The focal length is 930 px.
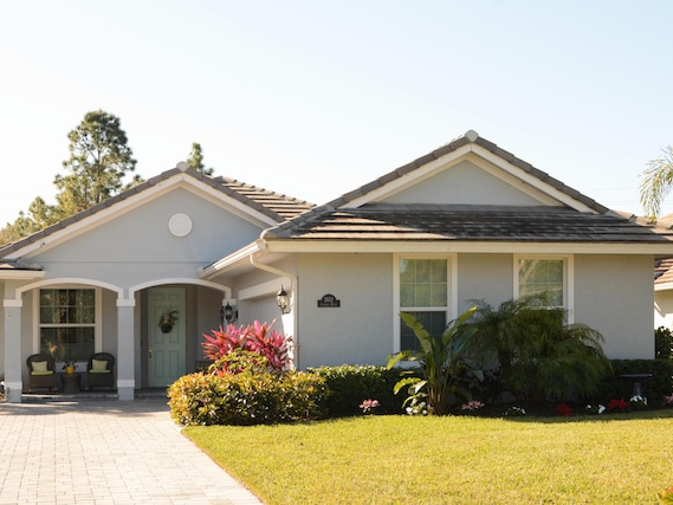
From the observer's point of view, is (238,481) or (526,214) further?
(526,214)

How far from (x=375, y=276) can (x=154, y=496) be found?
295 inches

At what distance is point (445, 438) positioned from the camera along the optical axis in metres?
11.7

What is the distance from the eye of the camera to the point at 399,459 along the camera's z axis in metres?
10.3

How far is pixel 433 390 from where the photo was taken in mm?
14437

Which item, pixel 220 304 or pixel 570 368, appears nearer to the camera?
pixel 570 368

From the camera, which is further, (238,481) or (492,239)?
(492,239)

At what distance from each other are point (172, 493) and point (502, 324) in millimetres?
6990

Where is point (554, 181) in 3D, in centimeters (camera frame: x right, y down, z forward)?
(403, -131, 1734)

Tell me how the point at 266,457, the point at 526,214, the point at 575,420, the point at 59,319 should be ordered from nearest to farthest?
the point at 266,457 < the point at 575,420 < the point at 526,214 < the point at 59,319

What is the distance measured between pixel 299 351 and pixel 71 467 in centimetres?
542

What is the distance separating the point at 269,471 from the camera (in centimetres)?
977

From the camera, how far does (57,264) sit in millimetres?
20256

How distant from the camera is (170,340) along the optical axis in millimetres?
23306

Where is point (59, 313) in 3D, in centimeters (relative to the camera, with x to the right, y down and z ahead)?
(-662, 147, 2228)

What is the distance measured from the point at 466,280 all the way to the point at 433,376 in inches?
91.1

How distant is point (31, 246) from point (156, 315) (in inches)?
166

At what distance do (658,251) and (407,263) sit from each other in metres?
4.33

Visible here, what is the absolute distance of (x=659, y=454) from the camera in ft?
32.9

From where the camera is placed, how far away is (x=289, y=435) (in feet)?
40.1

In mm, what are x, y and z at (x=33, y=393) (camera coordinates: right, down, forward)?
(-7048, 3276, 21684)

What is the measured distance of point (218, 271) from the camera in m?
19.1

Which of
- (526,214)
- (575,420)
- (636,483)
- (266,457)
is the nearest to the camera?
(636,483)
